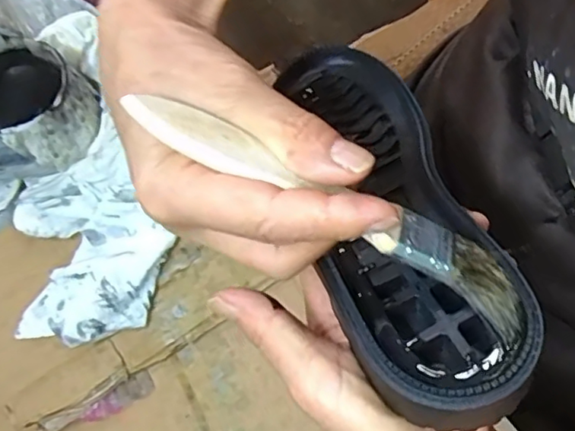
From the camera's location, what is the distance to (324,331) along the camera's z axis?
241 mm

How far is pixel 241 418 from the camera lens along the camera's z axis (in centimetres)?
35.2

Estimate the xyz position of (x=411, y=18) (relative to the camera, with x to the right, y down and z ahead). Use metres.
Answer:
(0.137, -0.217, 0.623)

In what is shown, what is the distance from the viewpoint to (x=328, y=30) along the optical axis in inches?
55.57

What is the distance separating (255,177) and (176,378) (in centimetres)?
21.1

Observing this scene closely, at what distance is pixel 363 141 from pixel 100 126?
196 mm

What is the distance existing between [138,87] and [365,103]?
13.6 cm

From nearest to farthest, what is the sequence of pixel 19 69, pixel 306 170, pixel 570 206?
pixel 306 170
pixel 570 206
pixel 19 69

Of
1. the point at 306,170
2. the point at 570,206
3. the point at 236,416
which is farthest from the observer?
the point at 236,416

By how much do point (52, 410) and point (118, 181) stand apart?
0.465 ft

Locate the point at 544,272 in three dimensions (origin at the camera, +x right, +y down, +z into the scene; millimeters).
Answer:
(148, 33, 315)

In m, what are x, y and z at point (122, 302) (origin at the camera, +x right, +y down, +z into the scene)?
(-0.097, 0.052, 0.358)

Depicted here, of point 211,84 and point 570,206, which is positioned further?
point 570,206

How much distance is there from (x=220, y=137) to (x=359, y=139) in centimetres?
11.3

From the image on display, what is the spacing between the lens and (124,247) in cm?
37.3

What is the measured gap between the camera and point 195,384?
36.3cm

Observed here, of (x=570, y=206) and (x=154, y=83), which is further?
(x=570, y=206)

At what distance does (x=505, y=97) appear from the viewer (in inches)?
13.10

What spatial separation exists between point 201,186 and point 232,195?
0.036 ft

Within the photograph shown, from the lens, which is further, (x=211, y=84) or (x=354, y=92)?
(x=354, y=92)

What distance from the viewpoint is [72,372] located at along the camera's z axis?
0.37 m

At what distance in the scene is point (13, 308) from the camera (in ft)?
1.25

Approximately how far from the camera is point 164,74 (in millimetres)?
209
